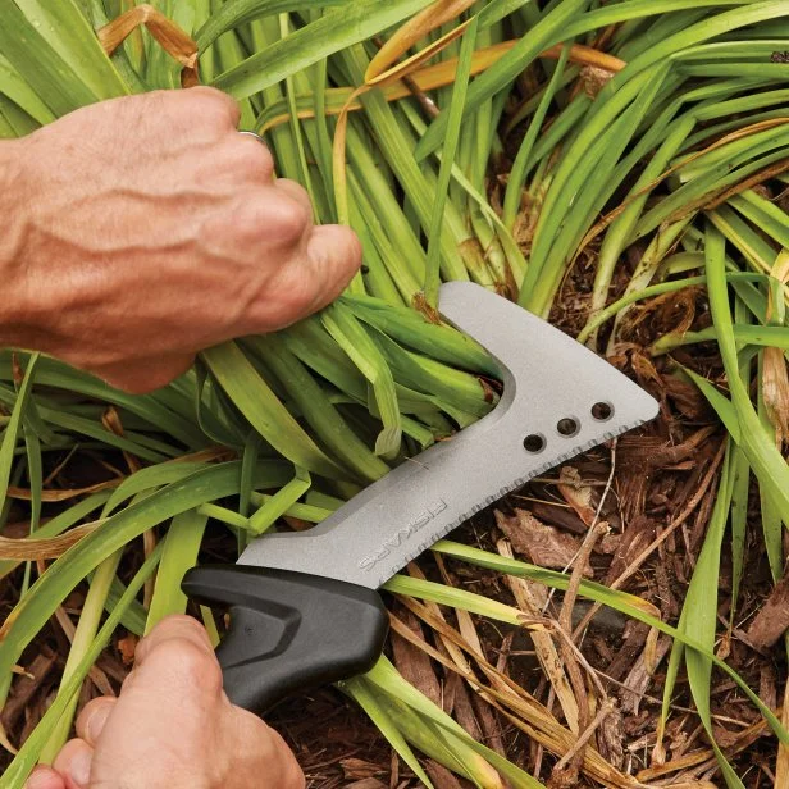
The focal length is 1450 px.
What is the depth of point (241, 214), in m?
0.449
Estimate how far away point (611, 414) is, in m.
0.525
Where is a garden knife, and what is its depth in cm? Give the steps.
Pixel: (409, 509)
Endpoints: (224, 678), (585, 347)
Apparent span = √((585 - 224)² + (678 - 347)²) = 490 px
Real span ≈ 17.6 cm
Distance from the camera = focal length · real span / apparent span = 1450 · 17.6 / 490 = 52.1 cm
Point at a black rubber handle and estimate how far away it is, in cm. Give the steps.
Pixel: (288, 629)
Endpoints: (183, 591), (383, 642)
Apparent span = √((383 - 183)² + (642 - 591)²) = 206 px
Real span ≈ 7.2 cm
Distance from the camera = focal length · real span / apparent span = 1450 · 7.2 / 206 = 50.7 cm
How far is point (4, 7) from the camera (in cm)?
45.0
